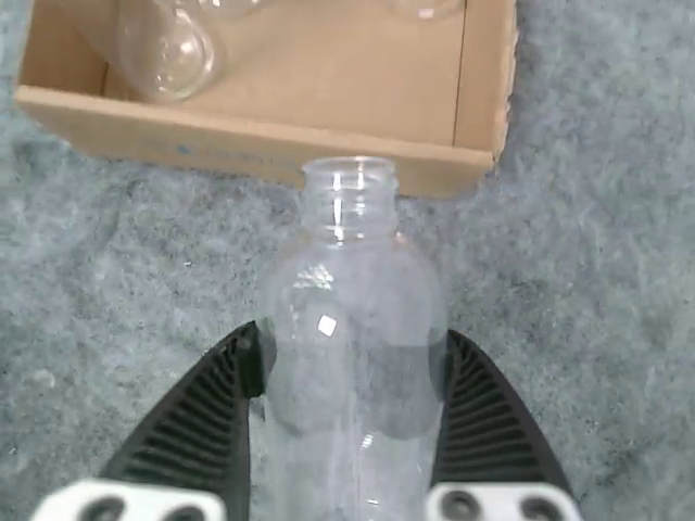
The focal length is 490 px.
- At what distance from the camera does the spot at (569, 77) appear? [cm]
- Depth: 22.9 cm.
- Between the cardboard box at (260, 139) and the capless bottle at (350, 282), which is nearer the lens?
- The capless bottle, I think.
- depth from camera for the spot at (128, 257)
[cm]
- Somewhere near 20.3 cm.
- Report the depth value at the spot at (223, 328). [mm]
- Close to 202 mm.
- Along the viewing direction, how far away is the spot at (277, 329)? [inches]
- Looks like 4.7 in.
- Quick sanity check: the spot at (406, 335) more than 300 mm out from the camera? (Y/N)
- N
